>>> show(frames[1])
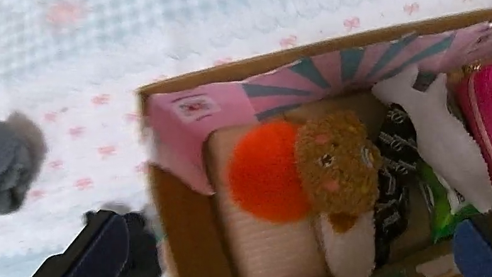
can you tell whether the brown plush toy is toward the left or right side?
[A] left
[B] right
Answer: B
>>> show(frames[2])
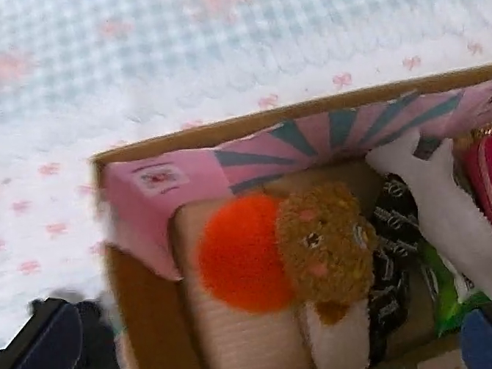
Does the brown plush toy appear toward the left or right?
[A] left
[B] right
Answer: B
